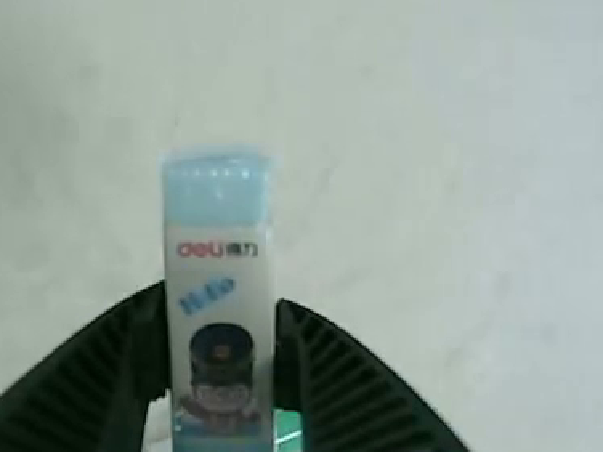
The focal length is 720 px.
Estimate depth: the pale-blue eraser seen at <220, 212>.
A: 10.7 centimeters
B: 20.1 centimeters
A
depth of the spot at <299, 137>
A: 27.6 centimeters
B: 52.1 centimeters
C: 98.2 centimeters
A
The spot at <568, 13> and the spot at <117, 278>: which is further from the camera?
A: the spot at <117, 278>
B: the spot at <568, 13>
B
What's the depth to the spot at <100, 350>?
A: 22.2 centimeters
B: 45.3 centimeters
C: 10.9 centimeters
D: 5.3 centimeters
C
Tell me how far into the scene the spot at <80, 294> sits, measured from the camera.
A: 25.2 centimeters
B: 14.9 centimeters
A
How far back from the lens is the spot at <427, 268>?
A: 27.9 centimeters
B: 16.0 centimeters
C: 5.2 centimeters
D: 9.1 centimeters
A
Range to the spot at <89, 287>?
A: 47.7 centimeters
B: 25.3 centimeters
B
